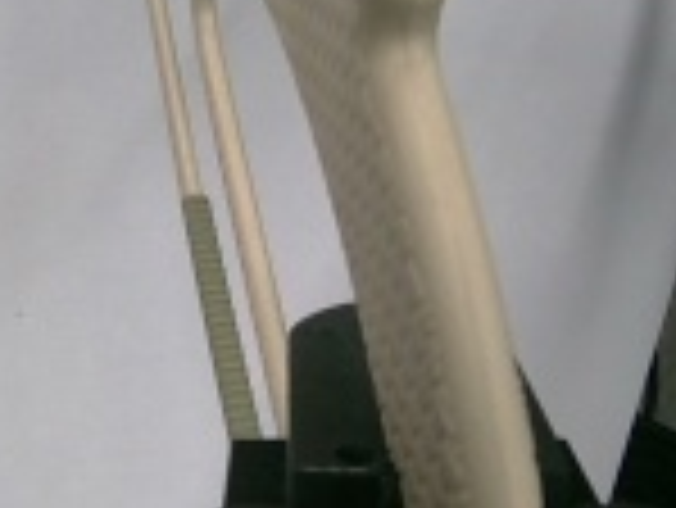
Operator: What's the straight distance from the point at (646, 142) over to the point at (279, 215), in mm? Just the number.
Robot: 149
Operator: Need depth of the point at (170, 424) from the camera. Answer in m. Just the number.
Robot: 0.284
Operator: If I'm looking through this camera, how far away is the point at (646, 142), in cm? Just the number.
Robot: 38.4
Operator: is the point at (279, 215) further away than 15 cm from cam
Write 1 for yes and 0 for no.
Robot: 1
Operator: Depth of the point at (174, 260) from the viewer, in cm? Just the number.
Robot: 31.3
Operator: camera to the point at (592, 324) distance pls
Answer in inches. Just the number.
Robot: 13.2
